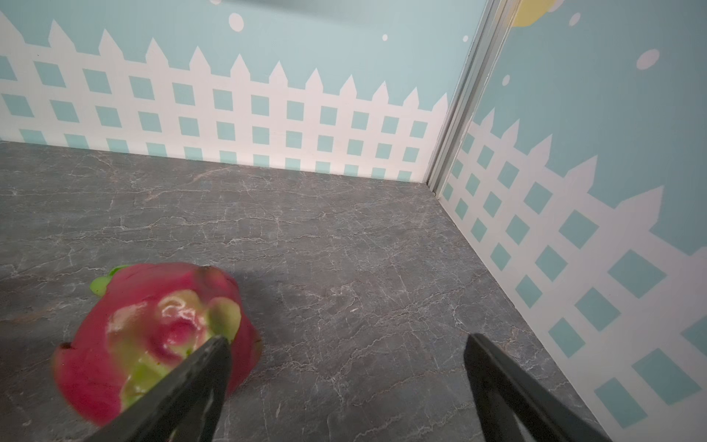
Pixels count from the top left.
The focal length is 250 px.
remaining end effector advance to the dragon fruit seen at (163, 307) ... 1.1 inches.
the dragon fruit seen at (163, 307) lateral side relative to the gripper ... Left.
